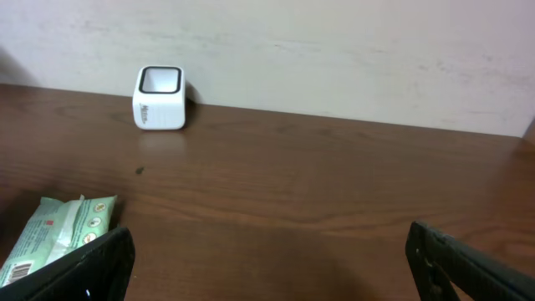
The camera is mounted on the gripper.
1. If detections are sorted by top-left-origin y in descending order, which comes first, the pale green packet at 68,224 or the barcode at 21,270?
The barcode
2. If the pale green packet at 68,224 slid sideways at a constant speed, which way, left or right, would get it out of the photo sooner?
Left
